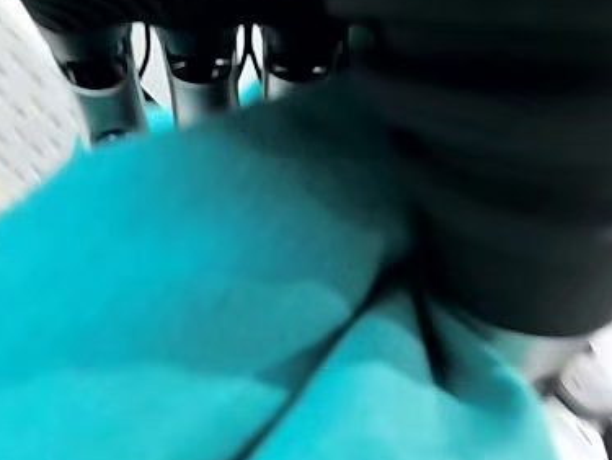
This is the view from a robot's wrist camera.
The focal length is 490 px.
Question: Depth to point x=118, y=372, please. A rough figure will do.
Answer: roughly 2 in

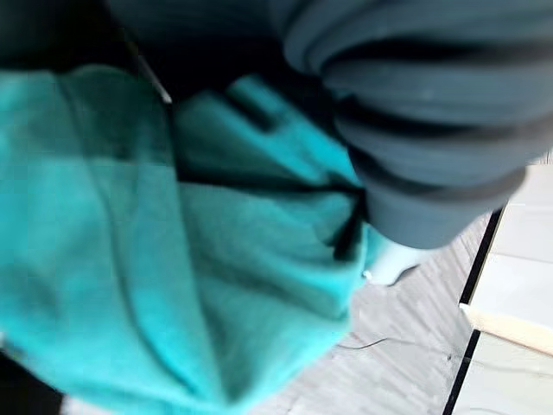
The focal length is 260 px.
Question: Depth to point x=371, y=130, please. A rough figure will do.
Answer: roughly 3 in

